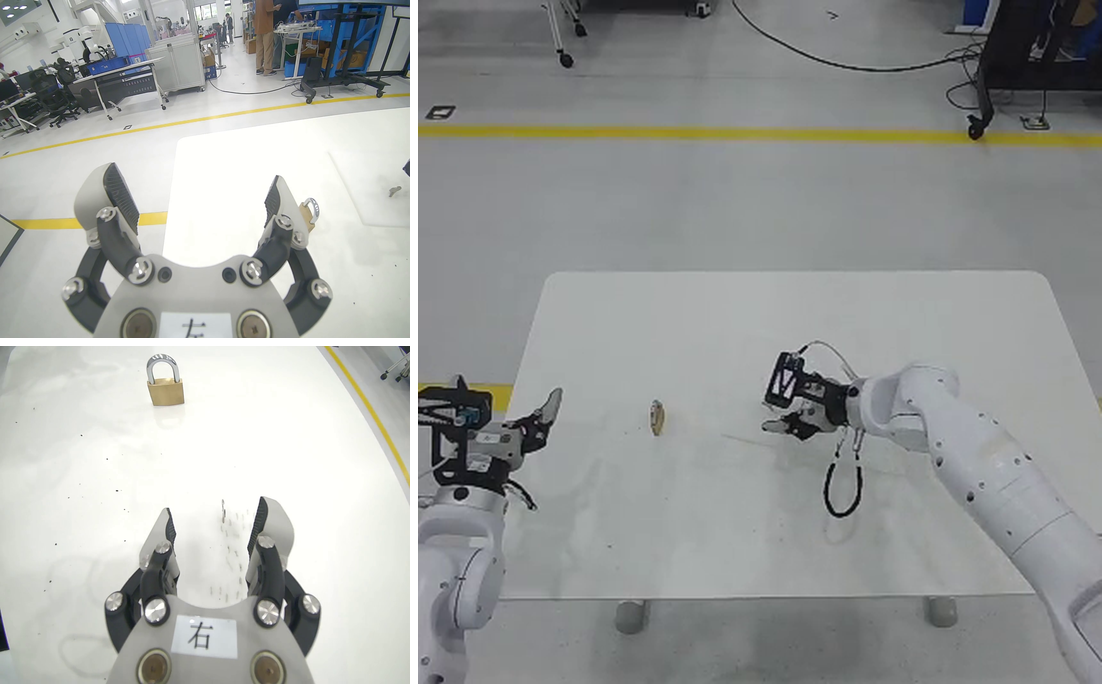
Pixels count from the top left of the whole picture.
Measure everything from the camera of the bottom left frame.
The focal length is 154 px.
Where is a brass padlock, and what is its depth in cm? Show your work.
Pixel: (165, 390)
Edge pixels: (146, 381), (180, 378)
Size in pixels = √((180 − 146)² + (381 − 378)²) = 34 px
True size ≈ 4.1 cm
Distance = focal length × true size / size in pixels = 154 × 4.1 / 34 = 18.6 cm
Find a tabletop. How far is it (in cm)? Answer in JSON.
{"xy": [288, 426], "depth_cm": 22.6}
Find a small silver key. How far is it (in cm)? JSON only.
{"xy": [223, 510], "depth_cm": 18.5}
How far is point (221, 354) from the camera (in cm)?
25.2
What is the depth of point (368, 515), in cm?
20.4
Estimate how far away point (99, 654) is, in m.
0.141
